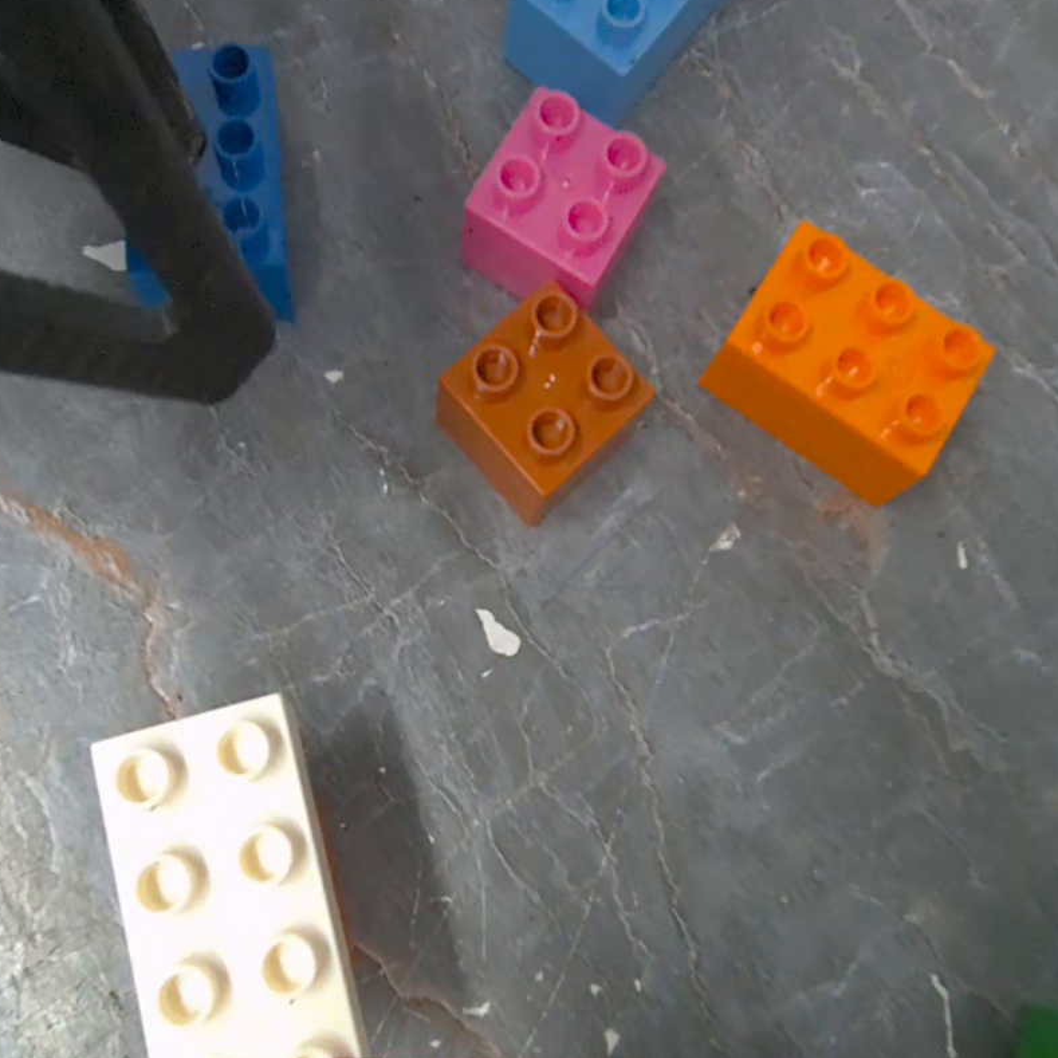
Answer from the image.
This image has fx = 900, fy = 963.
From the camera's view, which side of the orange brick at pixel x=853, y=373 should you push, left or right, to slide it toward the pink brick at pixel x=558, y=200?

Right.

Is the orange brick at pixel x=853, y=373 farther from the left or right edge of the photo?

Left.

